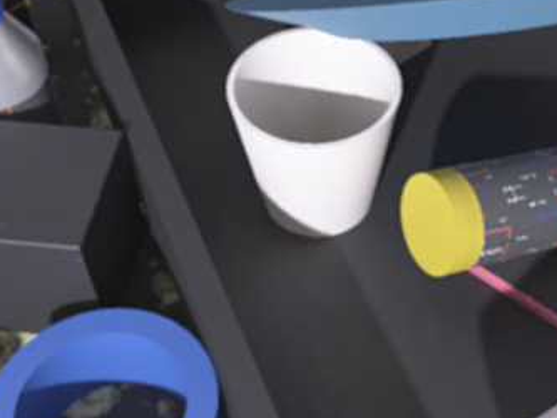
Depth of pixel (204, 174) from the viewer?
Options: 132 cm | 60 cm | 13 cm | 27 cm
60 cm

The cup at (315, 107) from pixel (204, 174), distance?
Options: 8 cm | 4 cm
8 cm

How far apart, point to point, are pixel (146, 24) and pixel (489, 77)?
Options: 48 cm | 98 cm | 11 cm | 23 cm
23 cm

